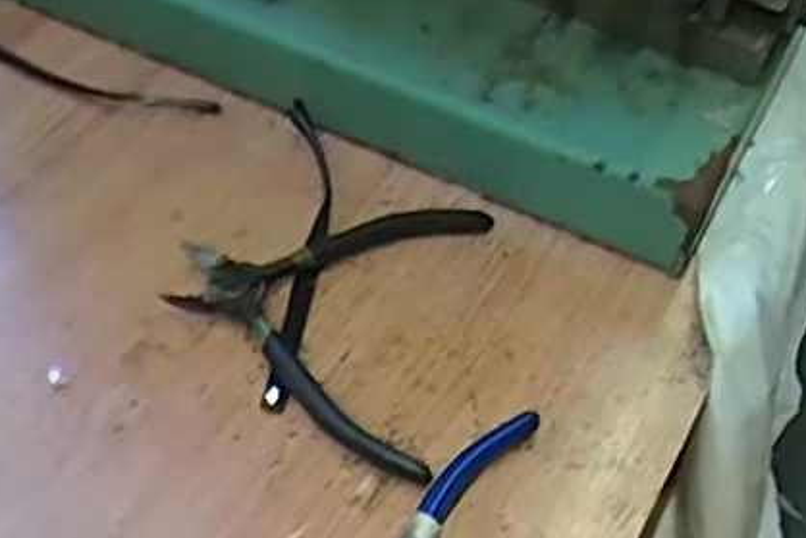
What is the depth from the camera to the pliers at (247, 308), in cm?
41.0
